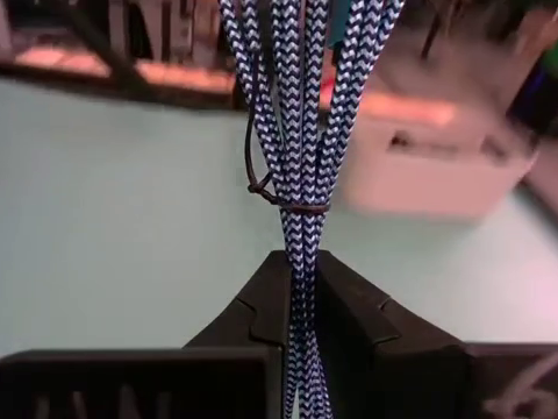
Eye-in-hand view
What's the distance to the surface at (444,300) from the camera position? (in centimeters) No need to be exact.
33

What's the distance to the surface at (55,205) from the camera position? (in centimeters) No need to be exact.
33

What's the distance to the surface at (154,122) from the camera position? (in centimeters) No need to be exact.
47

